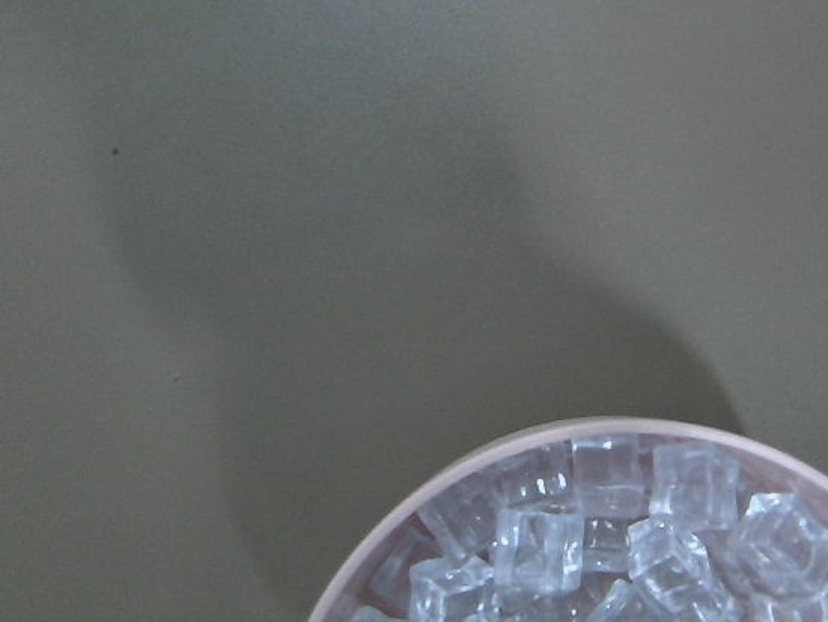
The depth of the ice seen at (780,545) is 8.6 in.
The breadth of the ice seen at (780,545) is about 1.4 in.
